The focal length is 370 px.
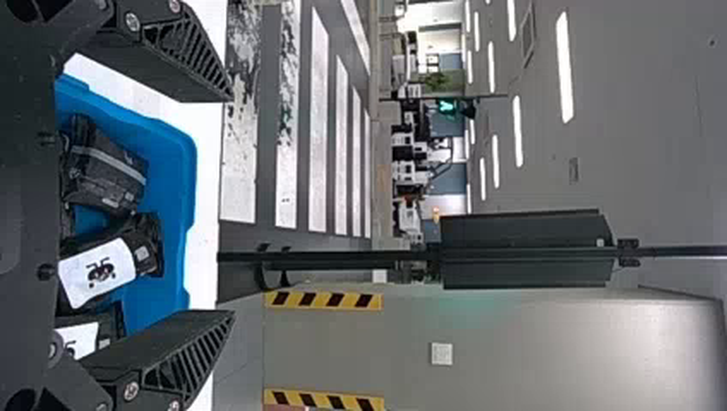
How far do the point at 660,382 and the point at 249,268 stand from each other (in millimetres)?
2428

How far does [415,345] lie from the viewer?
229.8 centimetres

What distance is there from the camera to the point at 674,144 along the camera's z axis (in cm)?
239.7

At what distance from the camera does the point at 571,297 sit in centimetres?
221.5

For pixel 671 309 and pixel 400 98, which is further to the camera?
pixel 400 98

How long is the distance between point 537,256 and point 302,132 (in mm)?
2448

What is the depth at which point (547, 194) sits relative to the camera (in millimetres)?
4351

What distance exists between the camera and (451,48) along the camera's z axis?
6886 millimetres

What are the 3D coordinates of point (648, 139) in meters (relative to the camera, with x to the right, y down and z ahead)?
(2.022, -0.466, 2.658)

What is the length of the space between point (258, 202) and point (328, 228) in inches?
64.86

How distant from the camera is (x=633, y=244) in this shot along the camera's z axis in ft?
4.77

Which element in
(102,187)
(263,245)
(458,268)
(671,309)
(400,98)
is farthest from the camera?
(400,98)

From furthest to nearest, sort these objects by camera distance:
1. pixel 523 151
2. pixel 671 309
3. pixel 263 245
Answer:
pixel 523 151, pixel 263 245, pixel 671 309

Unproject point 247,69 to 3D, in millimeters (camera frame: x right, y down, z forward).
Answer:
(-786, -878, 2413)

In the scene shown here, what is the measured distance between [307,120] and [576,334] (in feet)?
9.07

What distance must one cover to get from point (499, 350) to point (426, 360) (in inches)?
17.34

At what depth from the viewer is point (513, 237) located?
159.6 cm

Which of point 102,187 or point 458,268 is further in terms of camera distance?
point 458,268

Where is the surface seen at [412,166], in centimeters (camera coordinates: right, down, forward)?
(85.1, -72.1, 724.5)

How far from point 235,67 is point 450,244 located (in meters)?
1.67

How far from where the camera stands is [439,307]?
230.4 centimetres

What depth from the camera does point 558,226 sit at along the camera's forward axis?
156.9cm

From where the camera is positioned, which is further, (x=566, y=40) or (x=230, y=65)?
(x=566, y=40)
